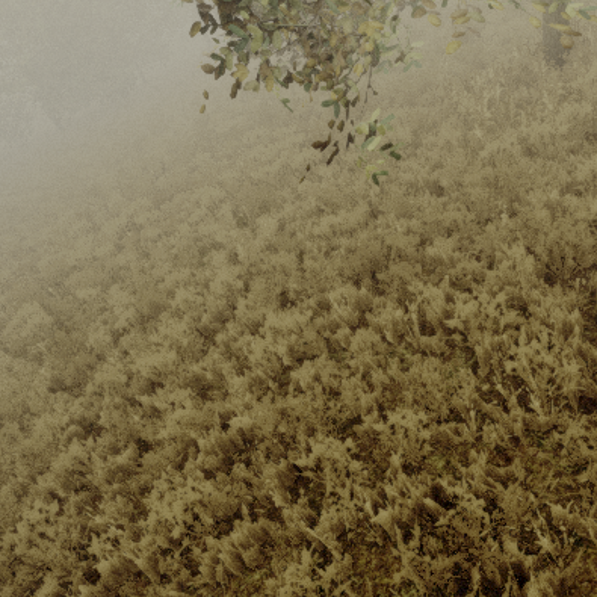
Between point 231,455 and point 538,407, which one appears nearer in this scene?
point 538,407

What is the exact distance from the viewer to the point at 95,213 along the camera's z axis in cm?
1349

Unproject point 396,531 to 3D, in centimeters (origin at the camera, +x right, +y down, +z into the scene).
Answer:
(69, 165, 359)

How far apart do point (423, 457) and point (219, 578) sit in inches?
80.1

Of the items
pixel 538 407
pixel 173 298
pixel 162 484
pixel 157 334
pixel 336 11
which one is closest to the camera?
pixel 538 407

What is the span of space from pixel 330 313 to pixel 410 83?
6.93 m

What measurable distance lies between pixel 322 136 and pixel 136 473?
290 inches

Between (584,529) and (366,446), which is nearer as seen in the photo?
(584,529)

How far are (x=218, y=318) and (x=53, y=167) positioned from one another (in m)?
18.9

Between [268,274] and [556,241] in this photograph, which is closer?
[556,241]

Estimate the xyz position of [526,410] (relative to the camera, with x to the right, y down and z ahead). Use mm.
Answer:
(2007, 977, 4460)

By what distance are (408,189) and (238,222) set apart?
3.94 metres

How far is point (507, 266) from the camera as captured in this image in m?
5.34

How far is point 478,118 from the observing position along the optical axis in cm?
768

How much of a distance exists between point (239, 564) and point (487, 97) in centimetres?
825

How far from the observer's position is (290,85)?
16387 mm

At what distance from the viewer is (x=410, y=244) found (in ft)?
21.2

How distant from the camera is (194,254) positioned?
357 inches

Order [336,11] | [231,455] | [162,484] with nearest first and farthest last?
[336,11] → [162,484] → [231,455]

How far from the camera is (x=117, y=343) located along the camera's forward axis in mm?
8103

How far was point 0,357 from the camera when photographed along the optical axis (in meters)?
9.03

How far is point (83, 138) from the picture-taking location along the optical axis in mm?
26051
